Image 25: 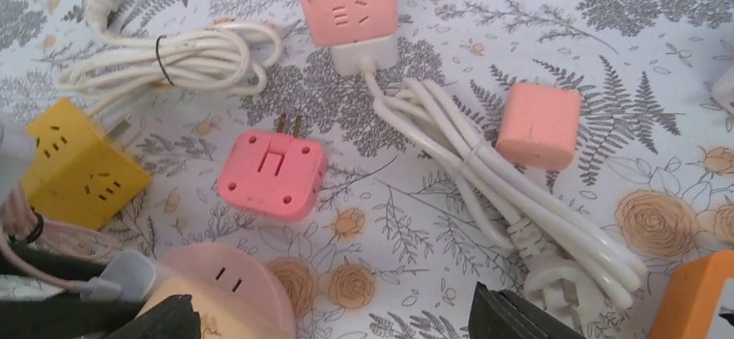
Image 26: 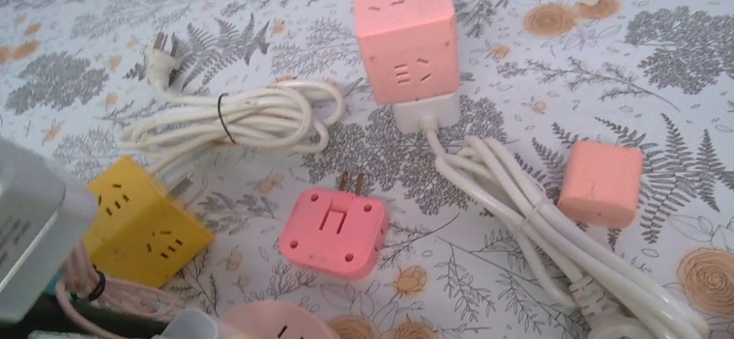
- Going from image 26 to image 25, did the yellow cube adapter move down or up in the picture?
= up
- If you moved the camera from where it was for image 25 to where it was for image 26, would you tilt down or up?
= up
